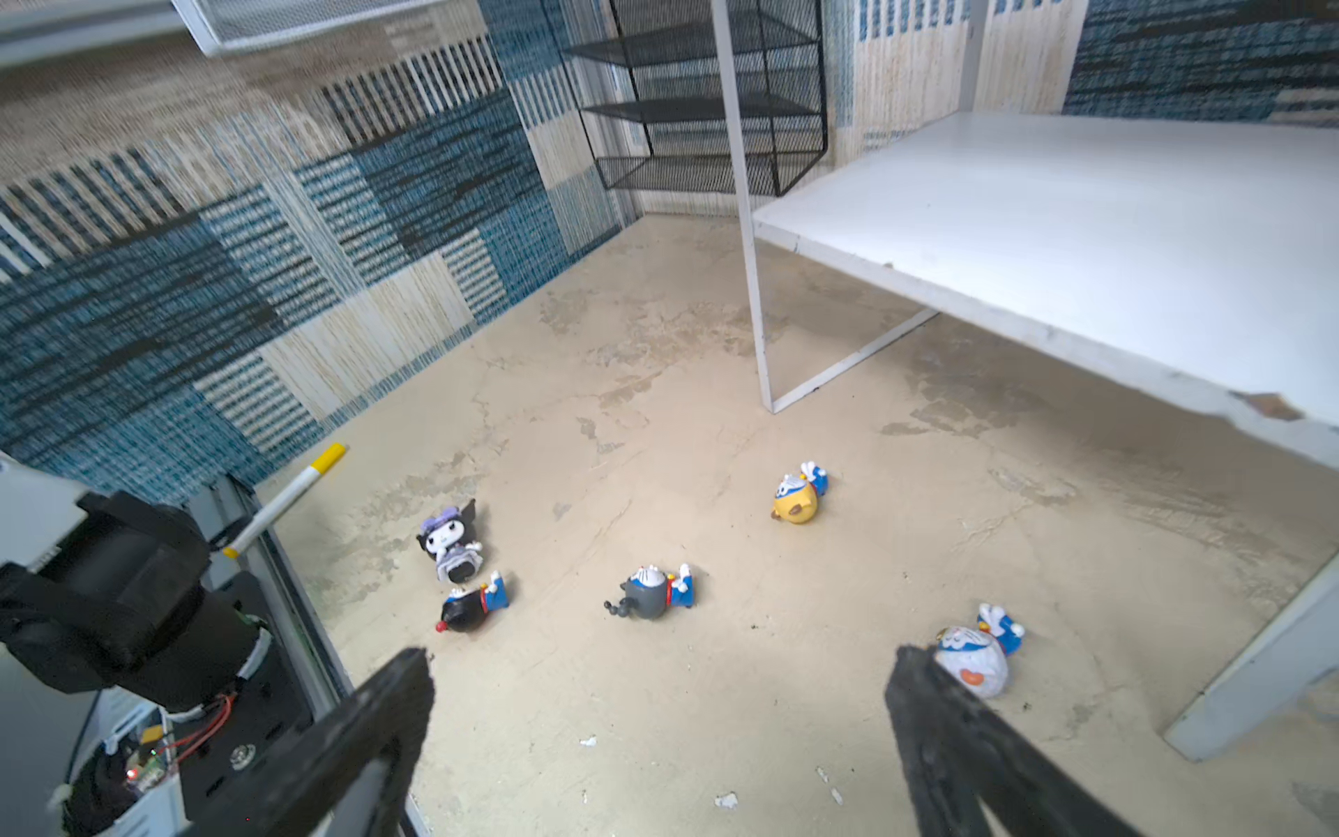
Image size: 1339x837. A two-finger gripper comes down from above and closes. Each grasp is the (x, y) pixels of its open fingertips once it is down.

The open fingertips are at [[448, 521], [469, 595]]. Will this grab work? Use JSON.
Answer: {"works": true}

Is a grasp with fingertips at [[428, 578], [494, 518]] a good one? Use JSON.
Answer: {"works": true}

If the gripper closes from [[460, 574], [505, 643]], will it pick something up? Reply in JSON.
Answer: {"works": false, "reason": "blocked"}

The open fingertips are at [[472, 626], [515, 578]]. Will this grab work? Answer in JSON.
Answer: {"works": false, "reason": "finger_hits_object"}

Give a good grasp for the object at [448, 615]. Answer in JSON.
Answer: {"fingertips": [[475, 654], [482, 580]]}

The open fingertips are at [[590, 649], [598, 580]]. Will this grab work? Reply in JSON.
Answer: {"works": false, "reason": "misses"}

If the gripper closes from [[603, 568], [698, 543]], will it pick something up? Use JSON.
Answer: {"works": false, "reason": "misses"}

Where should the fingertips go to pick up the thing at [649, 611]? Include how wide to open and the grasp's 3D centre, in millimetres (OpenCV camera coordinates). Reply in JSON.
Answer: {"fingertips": [[607, 590], [710, 621]], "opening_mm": 75, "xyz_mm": [-4, 117, 305]}

